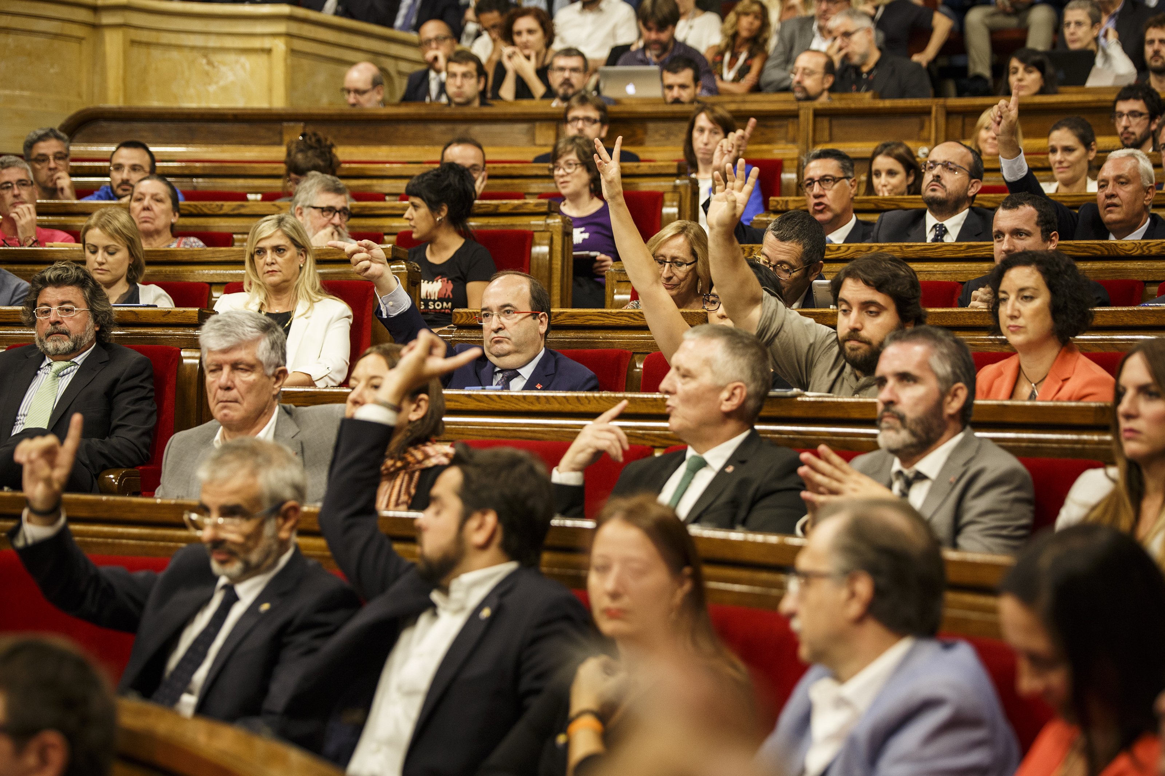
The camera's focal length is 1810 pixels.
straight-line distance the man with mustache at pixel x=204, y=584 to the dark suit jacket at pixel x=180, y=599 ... 0.2 ft.
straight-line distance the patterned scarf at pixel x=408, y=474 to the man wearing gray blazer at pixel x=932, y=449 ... 3.6 ft.
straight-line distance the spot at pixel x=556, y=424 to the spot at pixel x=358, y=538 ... 3.3 ft.
